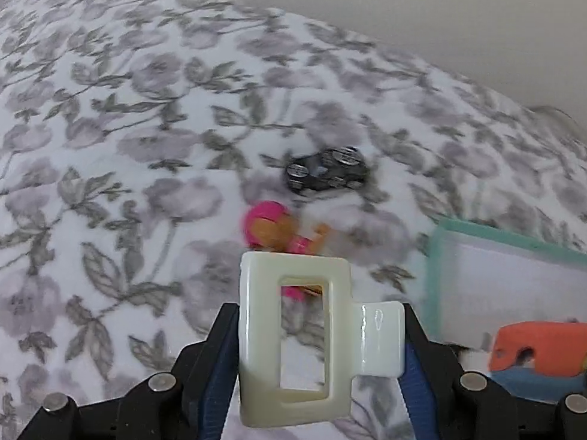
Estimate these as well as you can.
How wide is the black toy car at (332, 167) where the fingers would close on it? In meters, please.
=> 0.034m.
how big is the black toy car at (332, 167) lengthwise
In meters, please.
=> 0.070m.
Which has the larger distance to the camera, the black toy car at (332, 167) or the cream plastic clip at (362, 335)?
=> The black toy car.
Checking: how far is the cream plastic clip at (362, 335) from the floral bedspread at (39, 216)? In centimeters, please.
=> 30.0cm.
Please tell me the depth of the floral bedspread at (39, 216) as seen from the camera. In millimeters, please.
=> 260mm.
